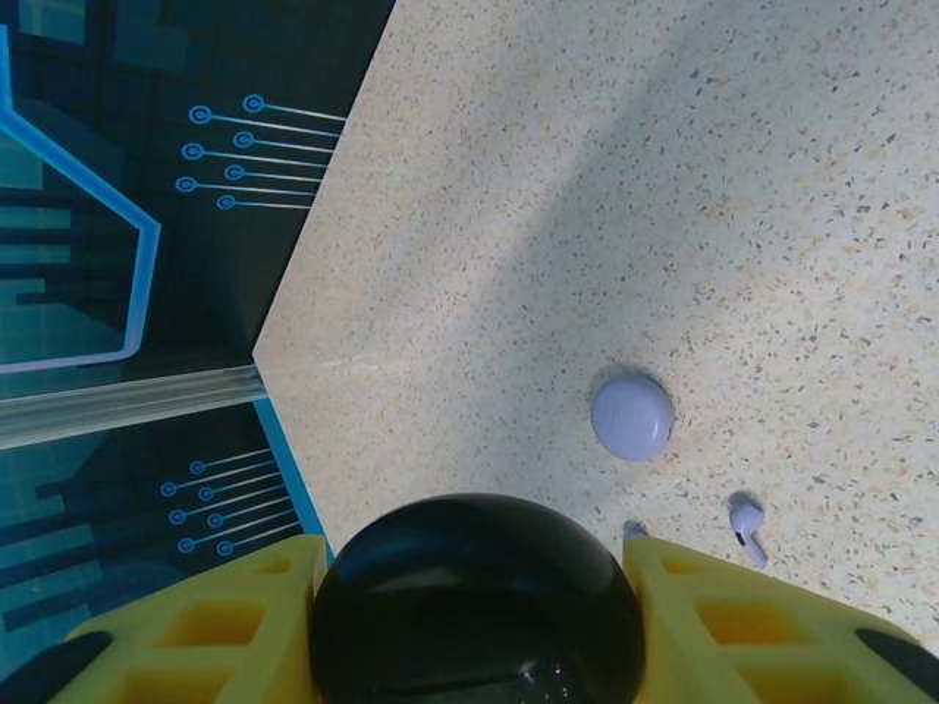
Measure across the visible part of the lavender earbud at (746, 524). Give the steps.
Actual span ~ 3.1 cm
Opposite edges: (744, 491), (749, 554)
Span in pixels = sqrt((749 - 744)**2 + (554 - 491)**2) = 63 px
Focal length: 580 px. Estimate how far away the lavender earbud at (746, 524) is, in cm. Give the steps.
Distance = focal length * actual span / span in pixels = 580 * 3.1 / 63 = 28.5 cm
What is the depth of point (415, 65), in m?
0.444
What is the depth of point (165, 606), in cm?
6.9
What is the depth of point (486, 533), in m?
0.075
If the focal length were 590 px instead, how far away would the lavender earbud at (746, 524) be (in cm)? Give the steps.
Distance = focal length * actual span / span in pixels = 590 * 3.1 / 63 = 29.0 cm
